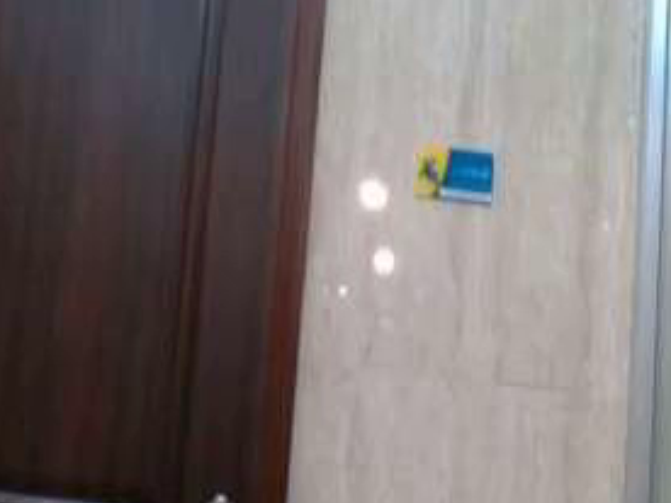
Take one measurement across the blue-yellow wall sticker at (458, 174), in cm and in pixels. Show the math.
Physical span ≈ 11.2 cm
Endpoints: (420, 170), (492, 178)
Span in pixels = √((492 - 420)² + (178 - 170)²) = 72 px
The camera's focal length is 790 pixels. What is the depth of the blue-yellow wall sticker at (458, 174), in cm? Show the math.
Depth = focal length × physical span / span in pixels = 790 × 11.2 / 72 = 122.9 cm
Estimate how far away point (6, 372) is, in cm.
124.3
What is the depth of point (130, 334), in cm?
125.8
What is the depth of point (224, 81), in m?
1.31
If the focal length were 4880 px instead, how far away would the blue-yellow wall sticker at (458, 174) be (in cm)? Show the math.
Depth = focal length × physical span / span in pixels = 4880 × 11.2 / 72 = 759.1 cm
